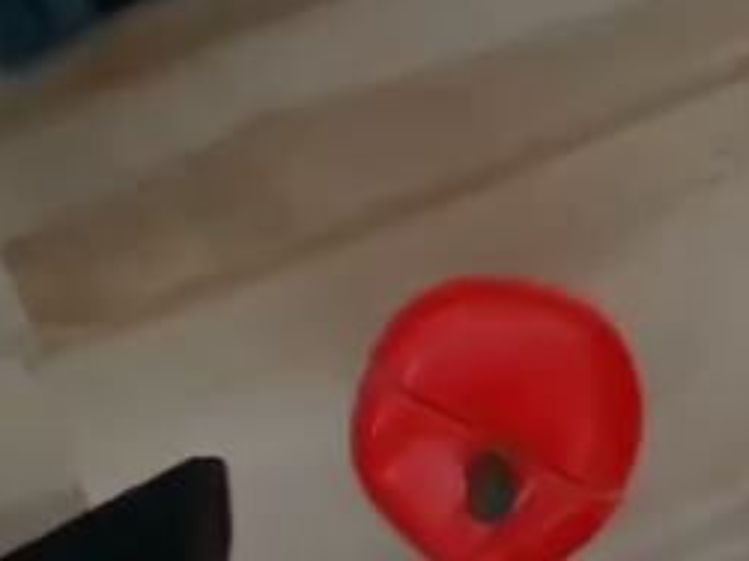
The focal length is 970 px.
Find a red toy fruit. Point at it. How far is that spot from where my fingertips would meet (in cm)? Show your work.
Where the fingertips would meet: at (567, 513), depth ≈ 11.0 cm
Red toy fruit: at (502, 407), depth ≈ 17.1 cm
Forward = object depth - fingertip depth = 17.1 - 11.0 = 6.1 cm
Right of the fingertips ≈ -0.6 cm
Down from the fingertips ≈ -0.8 cm
Distance = sqrt(forward^2 + right^2 + down^2) = sqrt(6.1^2 + (-0.6)^2 + (-0.8)^2) = 6.2 cm
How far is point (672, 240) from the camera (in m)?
0.220
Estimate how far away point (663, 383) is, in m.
0.224
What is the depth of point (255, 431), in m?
0.227
